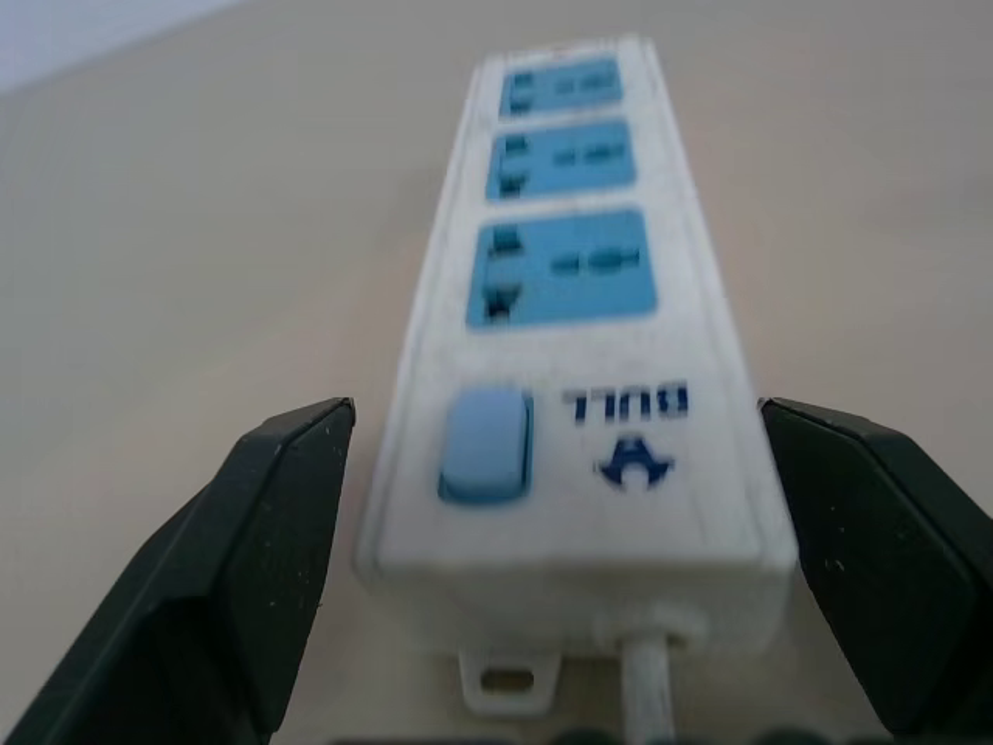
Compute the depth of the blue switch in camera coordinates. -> 0.081 m
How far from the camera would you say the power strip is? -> 0.076 m
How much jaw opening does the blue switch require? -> 0.011 m
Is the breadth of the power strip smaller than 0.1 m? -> Yes
